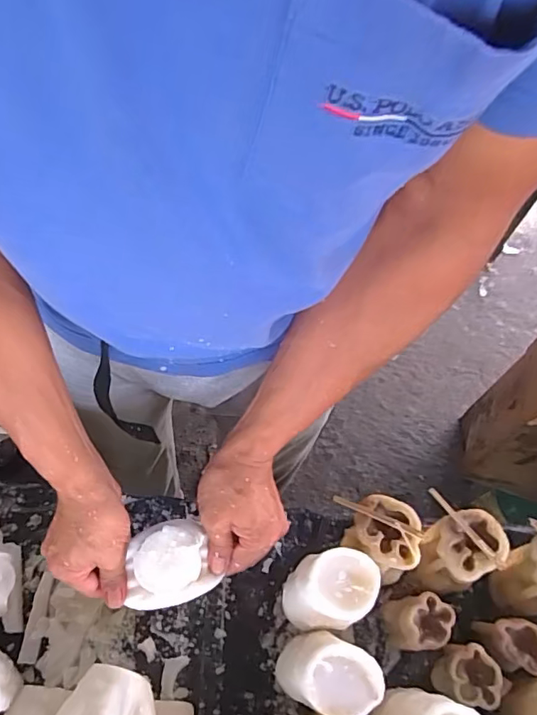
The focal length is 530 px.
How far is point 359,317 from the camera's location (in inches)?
15.87

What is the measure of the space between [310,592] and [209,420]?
36.43 inches

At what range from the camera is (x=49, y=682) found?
0.43 meters

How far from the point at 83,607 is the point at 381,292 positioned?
396mm

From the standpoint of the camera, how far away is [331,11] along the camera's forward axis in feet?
0.61

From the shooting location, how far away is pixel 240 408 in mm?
586

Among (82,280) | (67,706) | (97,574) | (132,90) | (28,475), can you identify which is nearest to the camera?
(132,90)

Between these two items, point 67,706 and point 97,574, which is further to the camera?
point 97,574

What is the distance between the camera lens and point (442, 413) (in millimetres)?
1436

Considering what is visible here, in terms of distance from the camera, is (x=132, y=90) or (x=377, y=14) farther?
(x=132, y=90)

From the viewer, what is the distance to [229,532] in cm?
46.7

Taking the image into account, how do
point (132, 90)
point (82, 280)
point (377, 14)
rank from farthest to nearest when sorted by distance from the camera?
point (82, 280), point (132, 90), point (377, 14)

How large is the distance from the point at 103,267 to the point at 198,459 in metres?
1.03

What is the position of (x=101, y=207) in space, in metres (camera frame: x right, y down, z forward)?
(-0.088, -0.072, 0.272)

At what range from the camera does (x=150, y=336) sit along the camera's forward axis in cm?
37.7

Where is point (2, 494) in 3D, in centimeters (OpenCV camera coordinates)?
(-30.0, 15.4, 52.7)

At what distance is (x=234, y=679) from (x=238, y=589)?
0.284 feet

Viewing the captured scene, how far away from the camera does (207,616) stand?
0.50 m

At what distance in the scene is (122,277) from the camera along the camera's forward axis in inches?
12.34

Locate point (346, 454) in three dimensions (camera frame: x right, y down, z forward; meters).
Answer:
(0.176, 0.255, 1.334)

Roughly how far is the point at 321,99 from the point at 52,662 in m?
0.50

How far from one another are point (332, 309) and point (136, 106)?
22.0 cm

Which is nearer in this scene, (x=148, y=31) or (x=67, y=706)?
(x=148, y=31)
